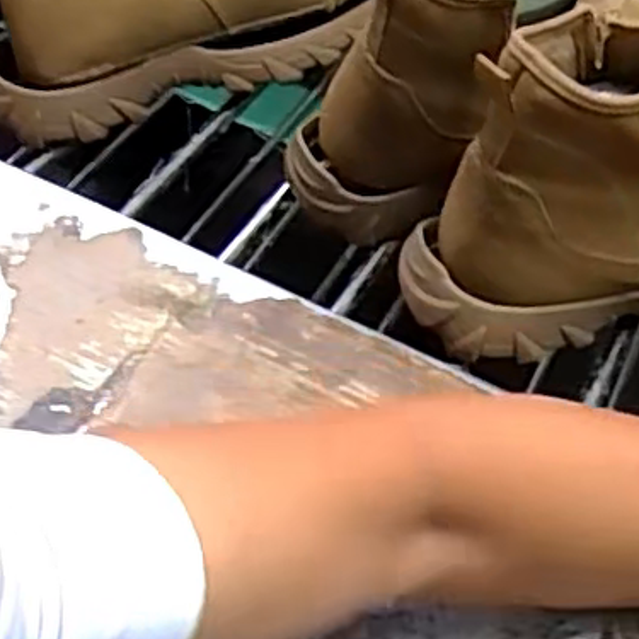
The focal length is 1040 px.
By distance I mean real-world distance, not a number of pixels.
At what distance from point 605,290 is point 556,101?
123 mm

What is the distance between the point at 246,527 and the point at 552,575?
0.456 ft

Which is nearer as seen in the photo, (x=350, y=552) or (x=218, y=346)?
(x=350, y=552)

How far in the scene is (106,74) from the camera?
610 millimetres

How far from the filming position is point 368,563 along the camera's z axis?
12.90 inches

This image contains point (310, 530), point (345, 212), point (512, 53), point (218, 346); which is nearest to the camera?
point (310, 530)

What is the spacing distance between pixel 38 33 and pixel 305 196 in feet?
0.600

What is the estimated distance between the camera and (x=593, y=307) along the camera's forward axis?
0.531 m

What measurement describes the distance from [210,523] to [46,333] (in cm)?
24.3

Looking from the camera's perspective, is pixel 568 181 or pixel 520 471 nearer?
pixel 520 471

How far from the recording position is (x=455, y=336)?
1.749 ft

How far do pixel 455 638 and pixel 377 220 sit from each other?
0.788 feet

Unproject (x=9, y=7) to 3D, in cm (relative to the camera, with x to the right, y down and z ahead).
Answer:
(-18.0, -18.1, 59.5)

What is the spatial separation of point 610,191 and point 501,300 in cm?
8.0

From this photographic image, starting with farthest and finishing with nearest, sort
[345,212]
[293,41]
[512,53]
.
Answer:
1. [293,41]
2. [345,212]
3. [512,53]

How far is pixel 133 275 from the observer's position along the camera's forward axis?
1.732 ft

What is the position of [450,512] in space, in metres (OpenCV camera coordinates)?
(0.044, 0.064, 0.354)

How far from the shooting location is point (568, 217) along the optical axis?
19.67 inches

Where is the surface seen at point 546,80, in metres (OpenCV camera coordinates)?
(0.098, -0.103, 0.439)

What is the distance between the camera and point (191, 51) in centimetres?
62.5

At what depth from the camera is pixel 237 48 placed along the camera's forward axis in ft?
2.113

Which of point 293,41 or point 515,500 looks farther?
point 293,41

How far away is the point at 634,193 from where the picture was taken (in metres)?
0.489
